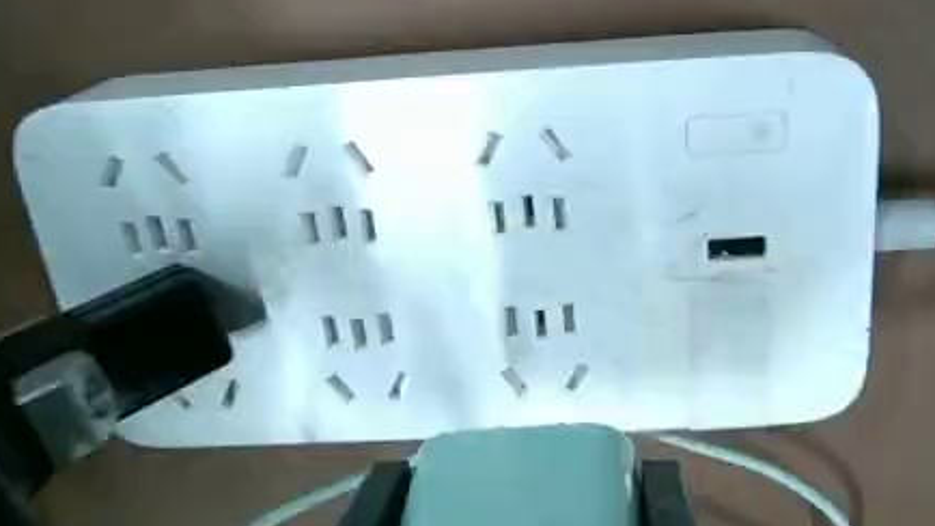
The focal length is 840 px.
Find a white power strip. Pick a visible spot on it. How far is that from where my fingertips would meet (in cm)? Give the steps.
Where the fingertips would meet: at (530, 494), depth ≈ 15.6 cm
White power strip: at (612, 231), depth ≈ 17.7 cm
Forward = object depth - fingertip depth = 17.7 - 15.6 = 2.1 cm
Right of the fingertips ≈ 1.6 cm
Down from the fingertips ≈ -4.8 cm
Straight-line distance = √(forward² + right² + down²) = √(2.1² + 1.6² + (-4.8)²) = 5.5 cm
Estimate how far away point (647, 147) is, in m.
0.171
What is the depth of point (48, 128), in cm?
17.5
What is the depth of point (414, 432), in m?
0.198
